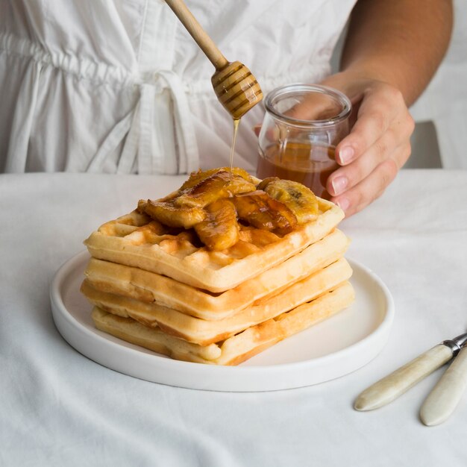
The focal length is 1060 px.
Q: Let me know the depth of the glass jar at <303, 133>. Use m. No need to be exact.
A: Around 0.88m.
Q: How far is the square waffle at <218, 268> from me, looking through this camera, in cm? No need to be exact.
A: Around 68cm.
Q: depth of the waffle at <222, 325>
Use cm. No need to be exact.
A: Around 67cm.
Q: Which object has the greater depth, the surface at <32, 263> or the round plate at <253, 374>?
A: The surface at <32, 263>.
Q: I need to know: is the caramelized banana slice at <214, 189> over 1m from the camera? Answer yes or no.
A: No.
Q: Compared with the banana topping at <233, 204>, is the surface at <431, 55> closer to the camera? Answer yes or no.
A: No.
